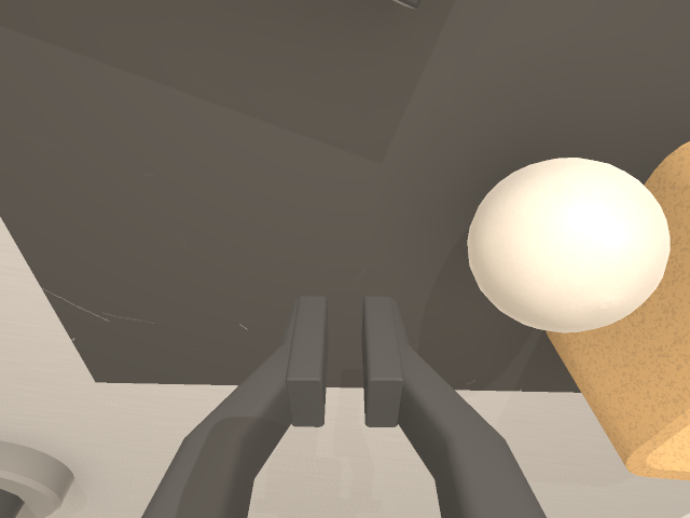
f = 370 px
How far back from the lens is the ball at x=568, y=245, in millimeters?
Estimated at 102 mm.

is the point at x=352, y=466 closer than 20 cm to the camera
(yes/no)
no

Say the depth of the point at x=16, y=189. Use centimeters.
14.6 cm from the camera.

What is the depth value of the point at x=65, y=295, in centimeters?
I'd say 17.9 cm.

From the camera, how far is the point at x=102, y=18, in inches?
Close to 4.5 in.

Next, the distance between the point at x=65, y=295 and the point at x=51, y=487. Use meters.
0.188 m or so.

